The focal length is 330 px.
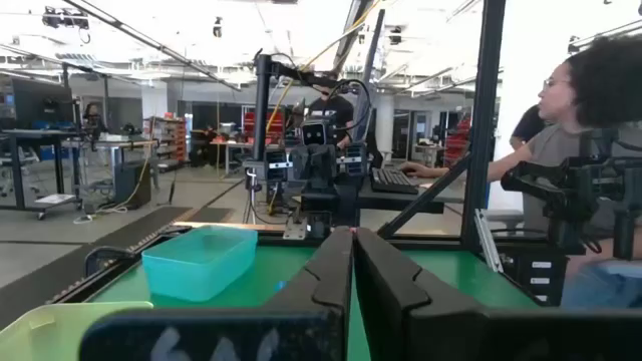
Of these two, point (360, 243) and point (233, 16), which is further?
point (233, 16)

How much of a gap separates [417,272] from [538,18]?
317.8 centimetres

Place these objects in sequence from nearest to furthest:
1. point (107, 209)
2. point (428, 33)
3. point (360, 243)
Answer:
1. point (360, 243)
2. point (107, 209)
3. point (428, 33)

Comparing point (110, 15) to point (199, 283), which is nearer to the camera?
point (199, 283)

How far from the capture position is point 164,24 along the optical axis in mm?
3647

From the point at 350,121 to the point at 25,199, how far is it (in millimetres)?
3655

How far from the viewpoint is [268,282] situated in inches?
18.30

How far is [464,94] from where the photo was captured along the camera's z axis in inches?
145.48

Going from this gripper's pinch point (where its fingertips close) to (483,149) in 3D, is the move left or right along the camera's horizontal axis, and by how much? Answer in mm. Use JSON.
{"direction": "right", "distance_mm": 303}

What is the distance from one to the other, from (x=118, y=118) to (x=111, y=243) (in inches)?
91.19

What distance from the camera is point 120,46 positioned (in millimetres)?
3750

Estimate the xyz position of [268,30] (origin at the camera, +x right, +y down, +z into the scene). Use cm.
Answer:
(-63.1, -173.7, 367.2)

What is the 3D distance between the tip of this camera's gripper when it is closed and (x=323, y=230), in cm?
54.7

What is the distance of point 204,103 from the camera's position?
4.073 meters

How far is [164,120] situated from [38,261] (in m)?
2.268

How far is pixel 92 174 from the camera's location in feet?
11.593

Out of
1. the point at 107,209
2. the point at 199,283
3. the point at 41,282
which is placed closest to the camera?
the point at 199,283

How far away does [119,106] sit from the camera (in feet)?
12.838

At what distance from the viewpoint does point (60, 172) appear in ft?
10.736

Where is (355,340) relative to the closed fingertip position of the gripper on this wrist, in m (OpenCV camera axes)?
(0.024, 0.151, 0.240)

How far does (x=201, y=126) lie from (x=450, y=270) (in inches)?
161.95

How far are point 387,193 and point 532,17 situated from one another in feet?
8.605

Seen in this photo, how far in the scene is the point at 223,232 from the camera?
594 mm

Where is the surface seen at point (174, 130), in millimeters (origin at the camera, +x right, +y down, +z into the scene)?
(-1829, -643, 3948)

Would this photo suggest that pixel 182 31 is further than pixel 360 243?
Yes

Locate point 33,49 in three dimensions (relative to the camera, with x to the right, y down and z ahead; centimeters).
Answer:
(-323.5, -149.2, 358.6)

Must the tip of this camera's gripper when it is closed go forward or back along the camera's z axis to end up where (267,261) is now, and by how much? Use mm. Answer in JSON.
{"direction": "forward", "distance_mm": 412}
